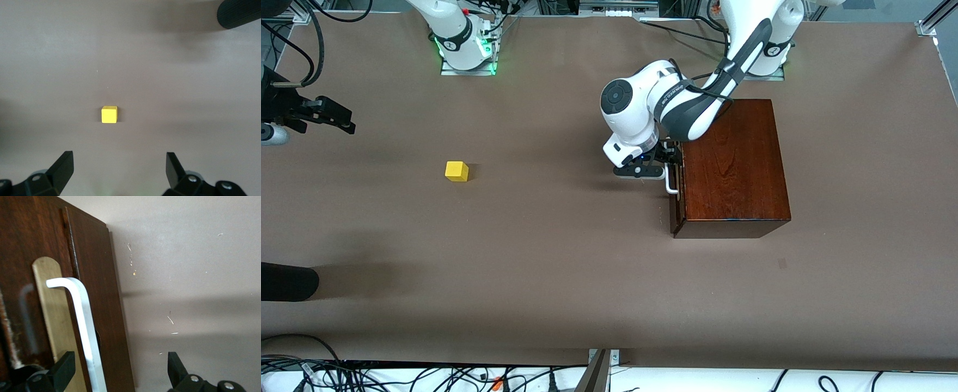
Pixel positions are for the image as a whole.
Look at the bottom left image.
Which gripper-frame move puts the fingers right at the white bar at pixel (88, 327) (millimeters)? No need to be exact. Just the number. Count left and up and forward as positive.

(27, 37, -24)

